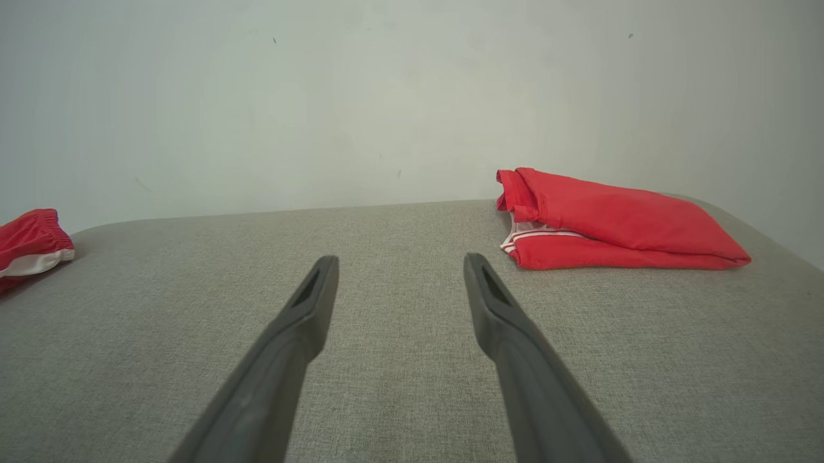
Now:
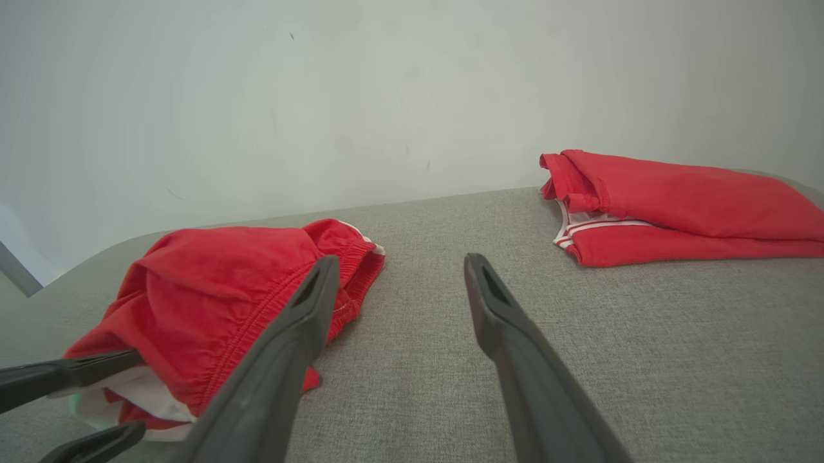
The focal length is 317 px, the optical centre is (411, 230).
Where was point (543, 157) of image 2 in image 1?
[499, 172]
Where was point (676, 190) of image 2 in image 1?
[605, 207]
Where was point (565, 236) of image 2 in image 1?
[510, 243]
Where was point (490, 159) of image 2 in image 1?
[457, 171]
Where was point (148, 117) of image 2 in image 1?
[121, 105]
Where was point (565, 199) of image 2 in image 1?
[512, 210]
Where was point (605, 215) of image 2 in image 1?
[544, 225]
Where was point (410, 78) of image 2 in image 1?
[385, 91]
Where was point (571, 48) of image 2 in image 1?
[532, 76]
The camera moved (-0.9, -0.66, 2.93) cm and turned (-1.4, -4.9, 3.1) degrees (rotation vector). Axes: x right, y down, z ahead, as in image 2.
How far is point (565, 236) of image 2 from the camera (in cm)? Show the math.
Same point in image 1: (510, 243)
Lens distortion: small
With the camera's turn undone = (510, 243) rotated by (1.4, 4.9, -3.1) degrees = (541, 229)
Shift in x = 541 - 565 = -24 px
Pixels from centre = 541 - 411 = 130 px
Depth = (focal length * move right - pixels from centre * move ahead) / shift = (317 * (-0.9) - 130 * 2.93) / (-24) = (-285.3 - 380.9) / (-24) = -666.2 / (-24) = 27.8 cm
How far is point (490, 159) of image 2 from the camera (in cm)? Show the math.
Same point in image 1: (457, 171)
Lens distortion: small
With the camera's turn undone = (457, 171) rotated by (1.4, 4.9, -3.1) degrees = (482, 159)
Shift in x = 482 - 490 = -8 px, too small to triangulate
Estimated depth ~ 54.2 cm
